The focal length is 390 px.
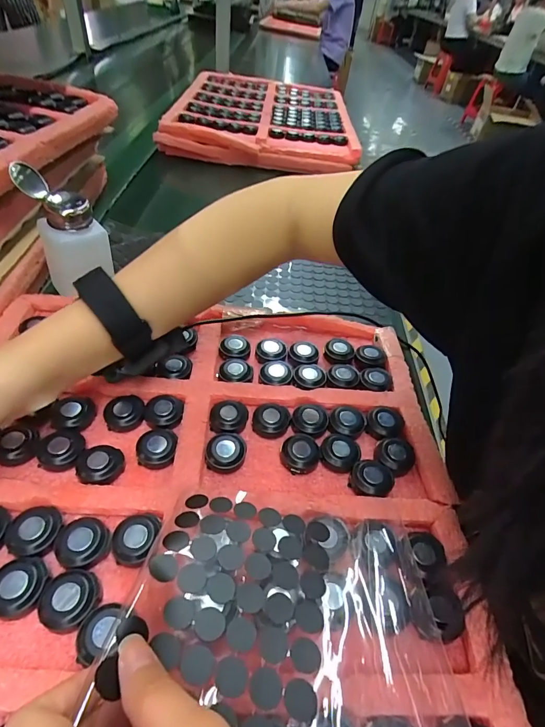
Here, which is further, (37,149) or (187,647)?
(37,149)

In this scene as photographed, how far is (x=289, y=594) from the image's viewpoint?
0.190m

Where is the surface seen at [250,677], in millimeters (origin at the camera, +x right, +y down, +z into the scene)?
(-9, 130, 159)

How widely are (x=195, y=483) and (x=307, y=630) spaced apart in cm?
11.8

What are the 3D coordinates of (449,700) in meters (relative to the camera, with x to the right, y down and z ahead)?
(0.091, 0.174, 0.199)

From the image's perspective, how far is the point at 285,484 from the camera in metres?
0.281

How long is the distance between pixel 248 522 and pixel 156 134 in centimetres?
73.8

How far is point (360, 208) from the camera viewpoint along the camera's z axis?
232mm

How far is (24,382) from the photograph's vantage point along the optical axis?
0.742 ft

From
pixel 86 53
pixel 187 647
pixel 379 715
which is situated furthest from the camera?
pixel 86 53

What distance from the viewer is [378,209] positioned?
0.222 meters

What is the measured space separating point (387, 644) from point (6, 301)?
411 millimetres

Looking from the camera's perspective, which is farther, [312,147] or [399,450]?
[312,147]

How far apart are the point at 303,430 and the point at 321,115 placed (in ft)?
2.950

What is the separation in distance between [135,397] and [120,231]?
31.0cm

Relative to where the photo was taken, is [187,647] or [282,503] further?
[282,503]

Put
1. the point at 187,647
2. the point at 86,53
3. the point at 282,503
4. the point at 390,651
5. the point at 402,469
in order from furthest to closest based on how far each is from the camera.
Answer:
the point at 86,53 > the point at 402,469 > the point at 282,503 > the point at 390,651 > the point at 187,647

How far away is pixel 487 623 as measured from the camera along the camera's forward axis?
183mm

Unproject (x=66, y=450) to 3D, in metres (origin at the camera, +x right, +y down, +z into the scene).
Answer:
(-0.146, 0.062, 0.273)

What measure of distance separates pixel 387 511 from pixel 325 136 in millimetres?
761

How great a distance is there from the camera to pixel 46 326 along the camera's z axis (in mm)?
237

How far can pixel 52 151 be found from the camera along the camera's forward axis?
0.414 metres

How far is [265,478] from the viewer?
0.284 m
